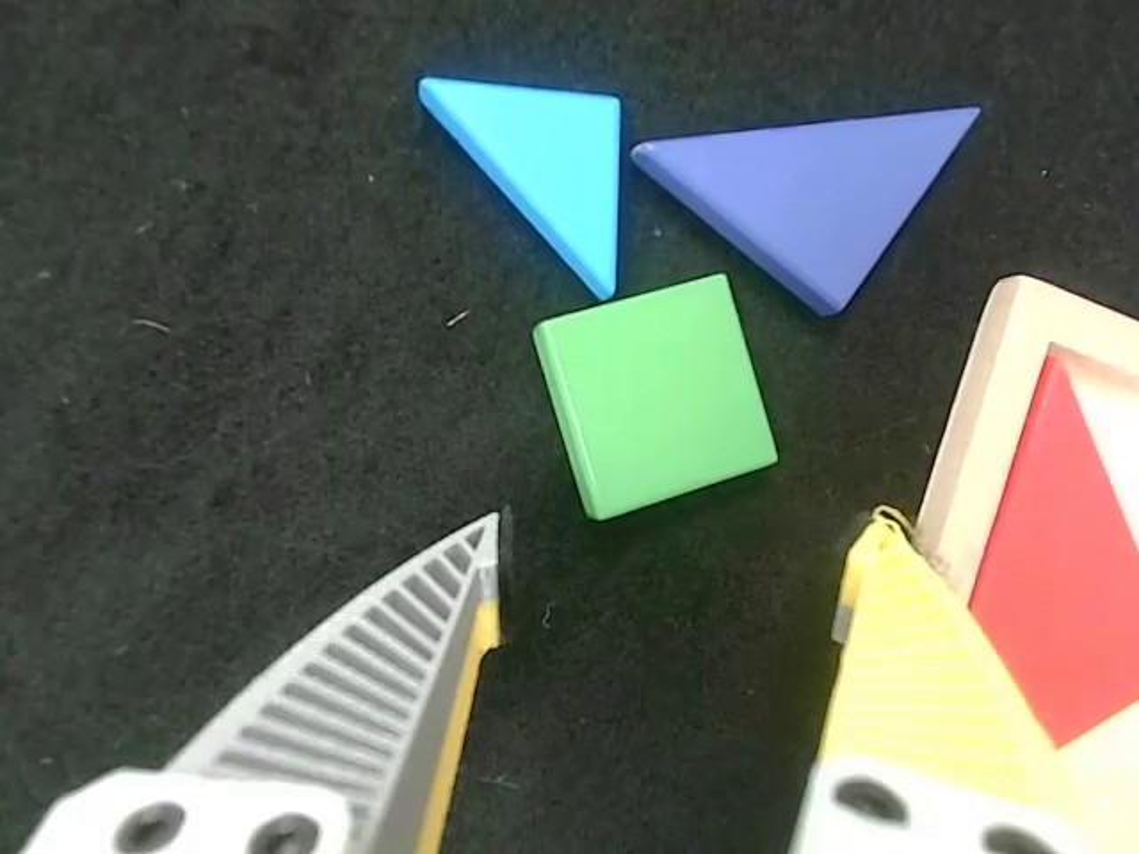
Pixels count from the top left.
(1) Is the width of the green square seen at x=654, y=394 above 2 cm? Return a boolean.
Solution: True
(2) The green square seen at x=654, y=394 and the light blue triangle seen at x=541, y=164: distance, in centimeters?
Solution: 4.3 cm
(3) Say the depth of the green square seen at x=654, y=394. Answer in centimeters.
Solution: 13.9 cm
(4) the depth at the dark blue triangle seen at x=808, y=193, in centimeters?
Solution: 14.4 cm
